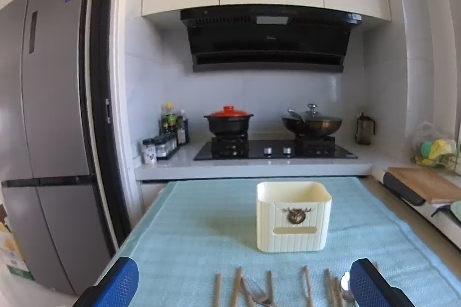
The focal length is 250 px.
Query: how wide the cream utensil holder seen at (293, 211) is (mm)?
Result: Roughly 157 mm.
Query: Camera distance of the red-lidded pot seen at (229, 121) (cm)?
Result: 117.3 cm or so.
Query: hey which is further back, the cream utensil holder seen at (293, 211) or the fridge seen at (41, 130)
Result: Looks like the fridge.
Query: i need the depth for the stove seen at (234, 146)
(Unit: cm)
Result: Looks like 122.4 cm.
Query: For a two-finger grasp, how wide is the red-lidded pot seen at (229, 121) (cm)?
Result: 20.0 cm wide.
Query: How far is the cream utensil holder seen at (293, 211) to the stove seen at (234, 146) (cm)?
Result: That's roughly 76.8 cm.
